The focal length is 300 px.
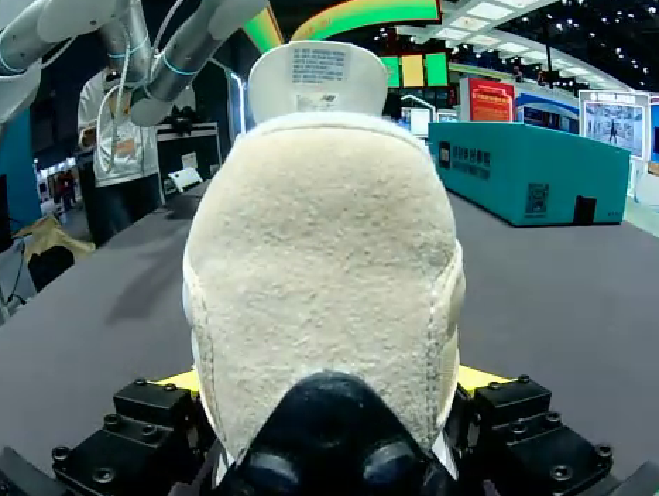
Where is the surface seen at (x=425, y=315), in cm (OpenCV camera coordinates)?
(2.0, 1.4, 5.9)

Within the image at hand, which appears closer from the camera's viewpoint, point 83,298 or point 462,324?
point 462,324

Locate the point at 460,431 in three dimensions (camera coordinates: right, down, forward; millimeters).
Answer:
(42, 58, 76)

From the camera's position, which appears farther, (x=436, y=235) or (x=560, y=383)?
(x=560, y=383)

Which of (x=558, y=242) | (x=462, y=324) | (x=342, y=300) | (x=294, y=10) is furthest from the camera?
(x=294, y=10)

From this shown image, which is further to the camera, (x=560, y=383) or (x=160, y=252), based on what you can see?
(x=160, y=252)

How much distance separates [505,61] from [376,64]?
8.552m

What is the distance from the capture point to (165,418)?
0.060 metres

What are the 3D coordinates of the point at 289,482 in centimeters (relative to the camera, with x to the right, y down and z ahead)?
(-0.8, 4.5, 4.5)

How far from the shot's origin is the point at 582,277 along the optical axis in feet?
0.699

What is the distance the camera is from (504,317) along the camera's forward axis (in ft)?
0.590

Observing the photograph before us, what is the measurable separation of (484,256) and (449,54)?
7.999 m

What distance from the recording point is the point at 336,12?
5370 mm

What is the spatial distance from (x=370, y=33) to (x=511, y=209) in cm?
753.0

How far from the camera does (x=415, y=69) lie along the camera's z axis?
609.0cm

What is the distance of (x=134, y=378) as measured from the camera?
0.141 metres

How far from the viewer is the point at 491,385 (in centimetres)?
7.3

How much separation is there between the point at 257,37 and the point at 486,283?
24.685 feet

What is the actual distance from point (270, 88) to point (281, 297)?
0.411 feet

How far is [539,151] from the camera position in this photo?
12.18 inches

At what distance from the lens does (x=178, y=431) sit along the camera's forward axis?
0.204 ft

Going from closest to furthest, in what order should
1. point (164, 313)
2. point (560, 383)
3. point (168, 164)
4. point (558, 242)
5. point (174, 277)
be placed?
point (560, 383), point (164, 313), point (174, 277), point (558, 242), point (168, 164)

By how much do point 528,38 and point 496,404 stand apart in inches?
354.28
